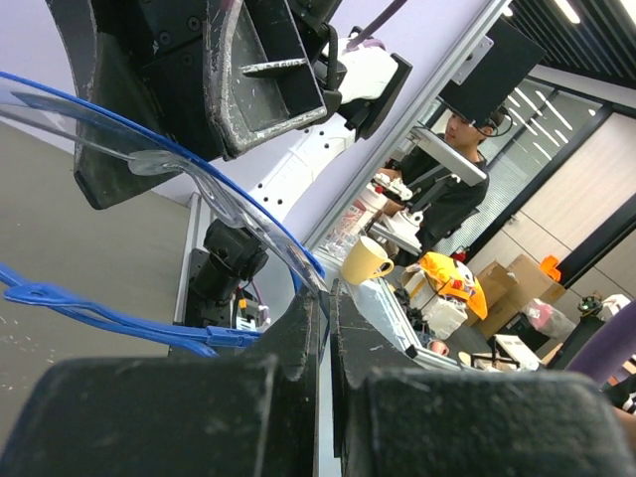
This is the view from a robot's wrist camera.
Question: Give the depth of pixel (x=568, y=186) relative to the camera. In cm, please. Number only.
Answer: 425.6

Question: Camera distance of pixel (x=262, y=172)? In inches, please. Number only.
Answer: 32.3

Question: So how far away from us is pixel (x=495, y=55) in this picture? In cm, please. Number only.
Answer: 90.3

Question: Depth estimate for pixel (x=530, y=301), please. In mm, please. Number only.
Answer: 4062

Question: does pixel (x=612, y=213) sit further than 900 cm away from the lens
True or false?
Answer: False

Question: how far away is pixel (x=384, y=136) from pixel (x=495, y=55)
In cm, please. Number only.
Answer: 33.5

